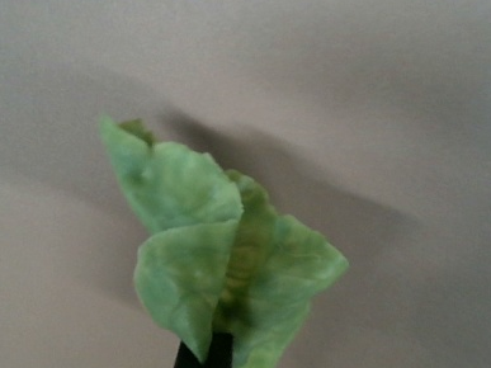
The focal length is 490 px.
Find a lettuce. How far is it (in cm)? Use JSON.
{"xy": [226, 264], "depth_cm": 15.0}
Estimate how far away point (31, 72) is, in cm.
22.1
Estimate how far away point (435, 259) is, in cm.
22.4
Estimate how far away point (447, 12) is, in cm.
18.5
